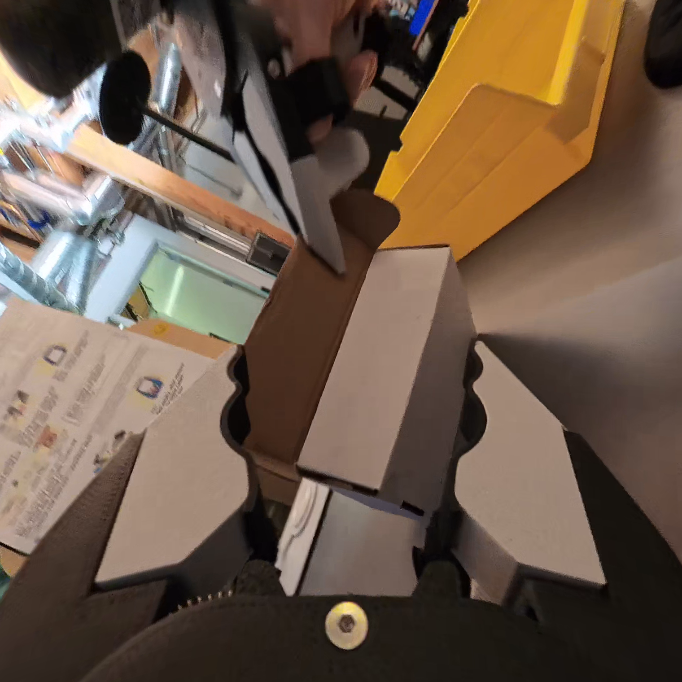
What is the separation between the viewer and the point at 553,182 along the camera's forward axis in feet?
0.918

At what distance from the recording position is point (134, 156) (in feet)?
9.842

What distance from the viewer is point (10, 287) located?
8.855 feet

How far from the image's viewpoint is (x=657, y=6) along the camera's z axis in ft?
0.789

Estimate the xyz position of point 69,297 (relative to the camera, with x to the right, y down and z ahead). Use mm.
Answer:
(-2324, -336, 3311)

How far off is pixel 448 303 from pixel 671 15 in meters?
0.210

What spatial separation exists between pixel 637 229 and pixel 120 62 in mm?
2193

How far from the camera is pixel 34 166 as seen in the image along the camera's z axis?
326.5cm

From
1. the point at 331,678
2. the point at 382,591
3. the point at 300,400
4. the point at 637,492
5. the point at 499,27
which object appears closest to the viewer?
the point at 331,678

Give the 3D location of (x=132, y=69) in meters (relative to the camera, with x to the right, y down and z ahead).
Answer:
(-0.932, -1.206, 1.827)

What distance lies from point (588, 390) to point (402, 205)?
23.5 cm

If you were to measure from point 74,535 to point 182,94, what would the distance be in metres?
5.644

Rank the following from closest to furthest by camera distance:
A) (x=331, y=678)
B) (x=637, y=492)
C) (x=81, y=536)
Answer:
1. (x=331, y=678)
2. (x=81, y=536)
3. (x=637, y=492)

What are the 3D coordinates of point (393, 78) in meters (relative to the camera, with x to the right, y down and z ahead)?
(0.600, -2.799, 4.216)

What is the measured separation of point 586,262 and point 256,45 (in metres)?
0.207

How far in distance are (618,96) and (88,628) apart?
38.5cm

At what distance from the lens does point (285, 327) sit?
0.205 m

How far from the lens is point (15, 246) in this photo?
369.1 centimetres

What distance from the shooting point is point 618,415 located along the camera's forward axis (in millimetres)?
153

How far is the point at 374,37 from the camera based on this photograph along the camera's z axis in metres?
0.238

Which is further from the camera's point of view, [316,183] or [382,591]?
[382,591]

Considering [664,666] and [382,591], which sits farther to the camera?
[382,591]
